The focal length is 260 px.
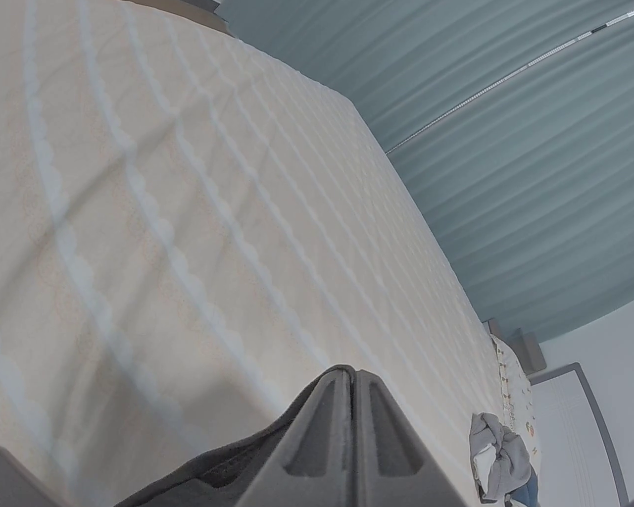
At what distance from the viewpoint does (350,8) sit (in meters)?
1.079

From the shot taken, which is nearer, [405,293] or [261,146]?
[261,146]

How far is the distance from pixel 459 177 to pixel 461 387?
3.620 ft

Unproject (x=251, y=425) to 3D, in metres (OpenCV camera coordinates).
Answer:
(-0.058, 0.142, 0.190)

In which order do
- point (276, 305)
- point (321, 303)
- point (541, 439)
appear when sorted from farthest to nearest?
1. point (541, 439)
2. point (321, 303)
3. point (276, 305)

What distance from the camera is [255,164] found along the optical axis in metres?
0.347

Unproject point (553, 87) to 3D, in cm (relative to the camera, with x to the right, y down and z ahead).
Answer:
(118.4, -85.7, 82.5)

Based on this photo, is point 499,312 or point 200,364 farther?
point 499,312

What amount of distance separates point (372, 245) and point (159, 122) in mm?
427

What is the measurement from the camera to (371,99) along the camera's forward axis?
1.259 meters

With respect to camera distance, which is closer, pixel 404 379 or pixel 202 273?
pixel 202 273

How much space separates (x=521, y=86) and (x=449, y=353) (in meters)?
1.355

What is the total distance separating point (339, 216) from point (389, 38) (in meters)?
1.285

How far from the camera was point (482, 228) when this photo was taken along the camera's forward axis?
4.228 feet

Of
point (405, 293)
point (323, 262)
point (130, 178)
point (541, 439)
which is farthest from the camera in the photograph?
point (541, 439)

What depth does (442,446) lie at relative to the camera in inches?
14.89

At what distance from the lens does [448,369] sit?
55.4 cm

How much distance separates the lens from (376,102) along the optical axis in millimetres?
1256

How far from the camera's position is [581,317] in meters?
1.179

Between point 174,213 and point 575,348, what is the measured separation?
2126 mm

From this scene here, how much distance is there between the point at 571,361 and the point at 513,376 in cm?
64.2

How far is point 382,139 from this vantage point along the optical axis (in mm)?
1324

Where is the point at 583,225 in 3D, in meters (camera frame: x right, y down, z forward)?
(1.517, -0.154, 0.997)
